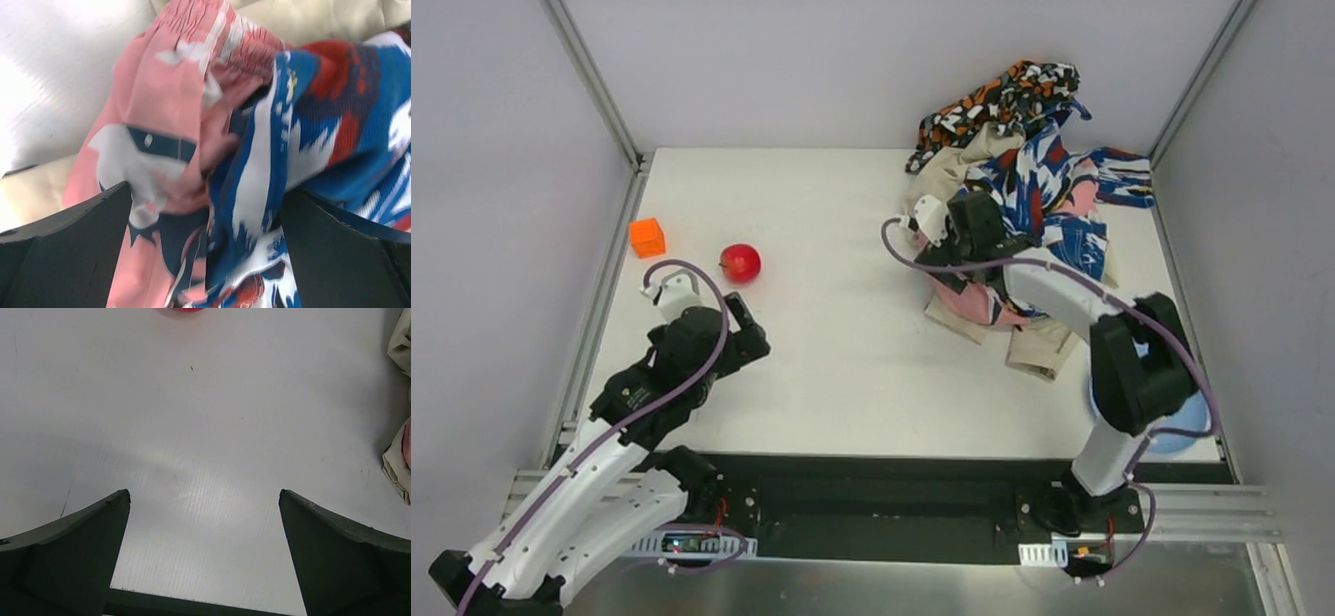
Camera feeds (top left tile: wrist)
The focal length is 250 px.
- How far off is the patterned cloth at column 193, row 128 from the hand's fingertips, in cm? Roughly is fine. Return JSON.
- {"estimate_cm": 4}
